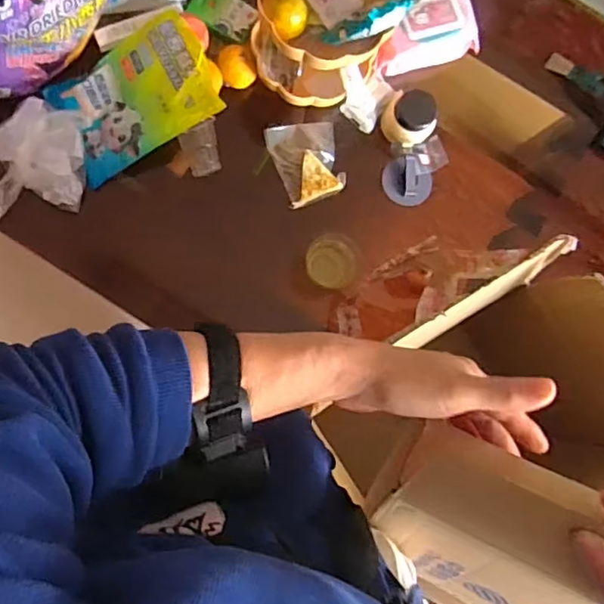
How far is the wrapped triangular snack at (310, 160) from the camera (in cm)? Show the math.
Edge pixels: (287, 124), (306, 206)
Actual size: about 14.4 cm
Size in pixels = sqrt((306 - 287)^2 + (206 - 124)^2) = 84 px
Focal length: about 580 px
Depth = focal length * actual size / size in pixels = 580 * 14.4 / 84 = 99.4 cm
